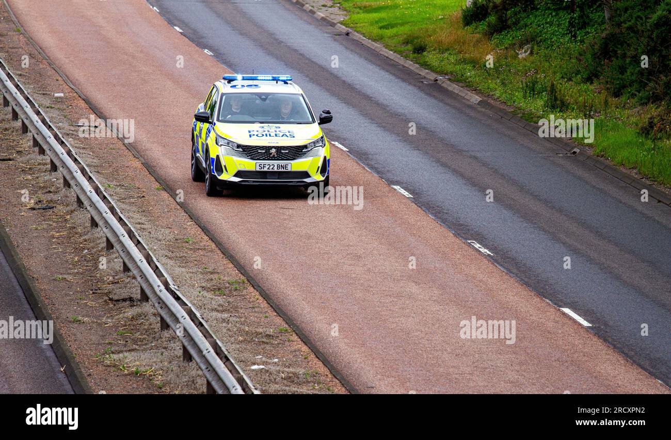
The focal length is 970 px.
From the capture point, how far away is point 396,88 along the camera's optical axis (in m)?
29.5

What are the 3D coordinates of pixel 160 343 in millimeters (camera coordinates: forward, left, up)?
(10844, 1962, -1391)

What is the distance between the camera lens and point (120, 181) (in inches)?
722

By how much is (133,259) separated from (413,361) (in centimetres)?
371

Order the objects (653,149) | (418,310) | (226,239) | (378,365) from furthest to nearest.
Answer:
1. (653,149)
2. (226,239)
3. (418,310)
4. (378,365)

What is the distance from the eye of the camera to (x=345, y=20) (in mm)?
40094

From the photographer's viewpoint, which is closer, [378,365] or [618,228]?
[378,365]

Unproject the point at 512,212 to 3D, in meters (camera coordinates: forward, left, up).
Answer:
(18.14, -3.33, 0.15)

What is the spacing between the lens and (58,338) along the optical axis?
1087 centimetres

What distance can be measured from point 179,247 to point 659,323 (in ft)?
23.2

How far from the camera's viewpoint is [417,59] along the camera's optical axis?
109 ft

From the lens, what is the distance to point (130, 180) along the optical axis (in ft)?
61.0

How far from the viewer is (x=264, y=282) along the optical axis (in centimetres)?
1348

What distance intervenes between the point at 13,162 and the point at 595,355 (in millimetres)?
11884

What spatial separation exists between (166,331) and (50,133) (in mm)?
7808

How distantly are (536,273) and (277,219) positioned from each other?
15.0 ft

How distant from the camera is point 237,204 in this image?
57.8 ft

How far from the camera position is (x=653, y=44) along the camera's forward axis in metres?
25.9

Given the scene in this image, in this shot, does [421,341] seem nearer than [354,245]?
Yes

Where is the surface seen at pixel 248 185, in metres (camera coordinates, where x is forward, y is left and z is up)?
(17.50, 1.58, 0.63)

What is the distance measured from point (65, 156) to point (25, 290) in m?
4.13

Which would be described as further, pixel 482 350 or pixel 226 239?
pixel 226 239

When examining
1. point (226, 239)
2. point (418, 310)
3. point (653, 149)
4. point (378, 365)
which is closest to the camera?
point (378, 365)
